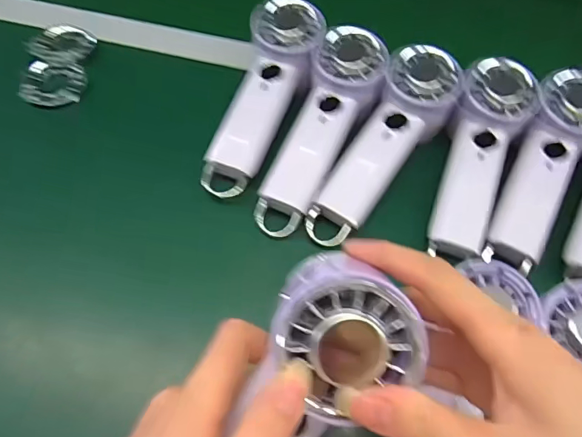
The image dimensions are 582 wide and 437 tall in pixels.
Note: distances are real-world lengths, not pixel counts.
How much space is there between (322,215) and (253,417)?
221mm

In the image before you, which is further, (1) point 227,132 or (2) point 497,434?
(1) point 227,132

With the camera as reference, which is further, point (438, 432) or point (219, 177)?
point (219, 177)

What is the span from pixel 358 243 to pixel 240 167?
0.188 m

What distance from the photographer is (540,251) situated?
0.350m

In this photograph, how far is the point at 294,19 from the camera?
40.9 centimetres

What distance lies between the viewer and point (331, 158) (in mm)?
383

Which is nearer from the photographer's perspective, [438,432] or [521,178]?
[438,432]

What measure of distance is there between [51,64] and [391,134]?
33.8cm

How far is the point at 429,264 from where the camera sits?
19.7cm

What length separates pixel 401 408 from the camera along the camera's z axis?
0.175 m

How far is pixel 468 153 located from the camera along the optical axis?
0.378 metres

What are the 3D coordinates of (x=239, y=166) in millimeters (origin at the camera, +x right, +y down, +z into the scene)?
(-42, -43, 381)

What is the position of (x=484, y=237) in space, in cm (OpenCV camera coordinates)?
(15.2, 1.5, 35.5)

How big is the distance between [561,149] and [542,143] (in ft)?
0.058

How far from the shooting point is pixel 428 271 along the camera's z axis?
196 mm

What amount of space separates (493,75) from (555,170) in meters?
0.096

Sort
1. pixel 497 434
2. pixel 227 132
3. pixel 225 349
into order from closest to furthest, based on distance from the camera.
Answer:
pixel 497 434 < pixel 225 349 < pixel 227 132

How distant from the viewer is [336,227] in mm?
368

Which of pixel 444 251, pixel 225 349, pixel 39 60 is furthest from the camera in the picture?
pixel 39 60

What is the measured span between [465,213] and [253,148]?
183 millimetres

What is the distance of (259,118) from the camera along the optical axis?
0.397 m

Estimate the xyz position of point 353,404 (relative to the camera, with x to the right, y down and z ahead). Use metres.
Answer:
(0.025, 0.073, 0.179)
